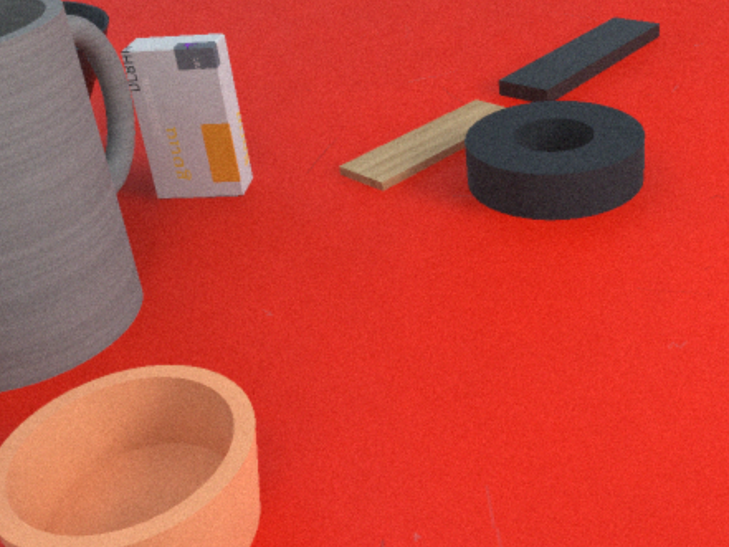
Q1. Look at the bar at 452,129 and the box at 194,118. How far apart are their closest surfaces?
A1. Approximately 1.5 inches.

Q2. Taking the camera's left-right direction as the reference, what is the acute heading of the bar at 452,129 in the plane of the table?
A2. Approximately 43°.

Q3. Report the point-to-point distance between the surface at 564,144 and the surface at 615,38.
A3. Approximately 5.3 inches.

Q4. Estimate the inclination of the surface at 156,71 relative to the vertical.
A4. Approximately 0°.

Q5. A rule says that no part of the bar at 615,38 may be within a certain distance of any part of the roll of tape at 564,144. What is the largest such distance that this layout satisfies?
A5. Approximately 1.6 inches.

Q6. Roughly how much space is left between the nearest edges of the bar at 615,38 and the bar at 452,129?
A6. Approximately 0.7 inches.

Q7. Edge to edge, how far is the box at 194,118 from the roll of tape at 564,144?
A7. Approximately 3.6 inches.

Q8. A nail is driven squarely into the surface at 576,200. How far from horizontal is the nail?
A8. Approximately 0°.

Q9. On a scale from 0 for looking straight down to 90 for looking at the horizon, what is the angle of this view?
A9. Approximately 58°.

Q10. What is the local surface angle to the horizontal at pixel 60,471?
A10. Approximately 83°.

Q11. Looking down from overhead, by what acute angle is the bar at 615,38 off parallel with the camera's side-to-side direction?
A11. Approximately 47°.

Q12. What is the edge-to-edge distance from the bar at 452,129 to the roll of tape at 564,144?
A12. Approximately 0.6 inches.

